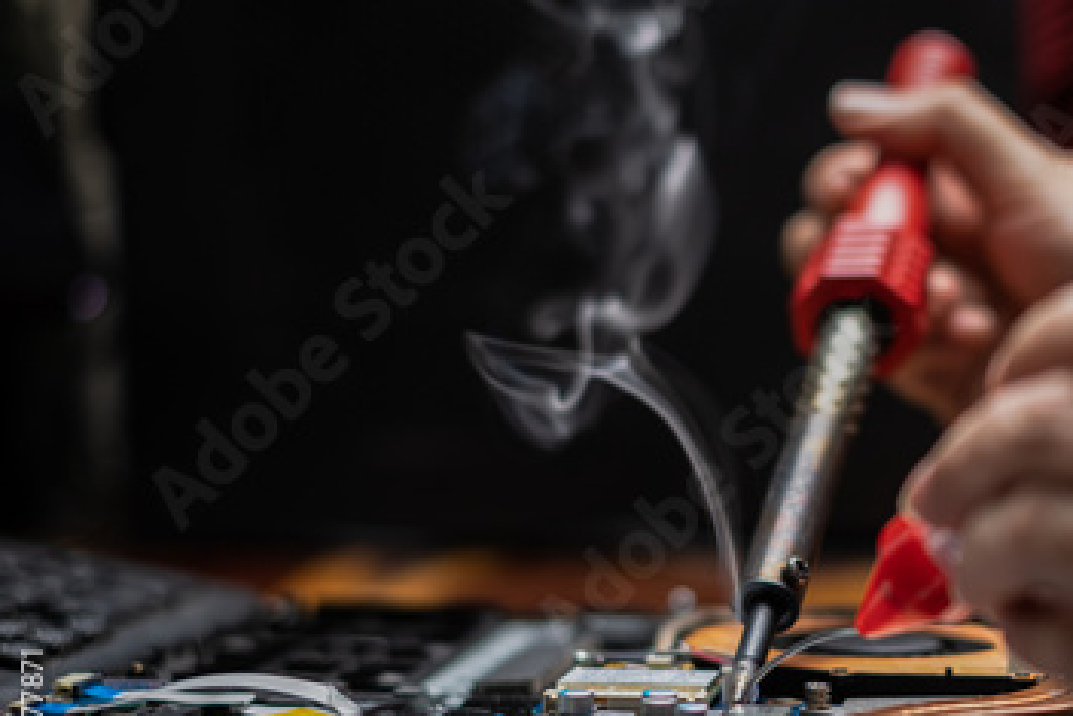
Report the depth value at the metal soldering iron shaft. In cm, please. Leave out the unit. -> 47.9
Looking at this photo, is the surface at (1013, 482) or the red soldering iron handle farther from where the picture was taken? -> red soldering iron handle
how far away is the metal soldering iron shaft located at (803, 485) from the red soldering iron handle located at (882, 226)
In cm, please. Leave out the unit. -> 10.3
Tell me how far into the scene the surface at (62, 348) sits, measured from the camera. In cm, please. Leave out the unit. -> 78.1
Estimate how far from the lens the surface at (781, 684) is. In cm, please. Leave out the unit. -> 45.6
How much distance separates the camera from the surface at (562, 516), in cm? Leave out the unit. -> 69.4
